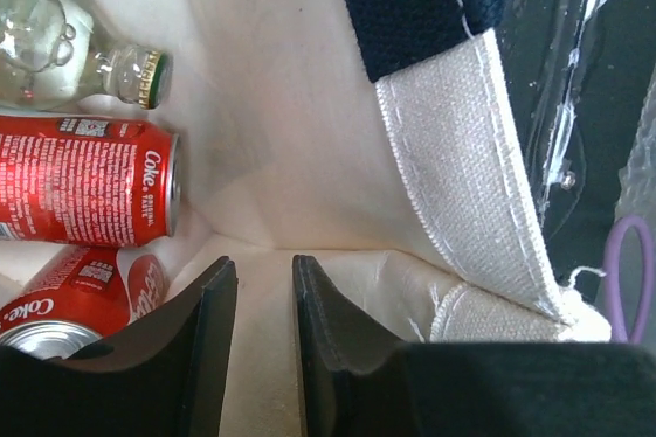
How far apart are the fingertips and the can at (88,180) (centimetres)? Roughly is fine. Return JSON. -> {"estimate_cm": 10}
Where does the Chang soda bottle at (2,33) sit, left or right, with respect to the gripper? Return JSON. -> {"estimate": "left"}
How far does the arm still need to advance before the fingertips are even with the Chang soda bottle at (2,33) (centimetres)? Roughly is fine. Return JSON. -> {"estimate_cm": 10}
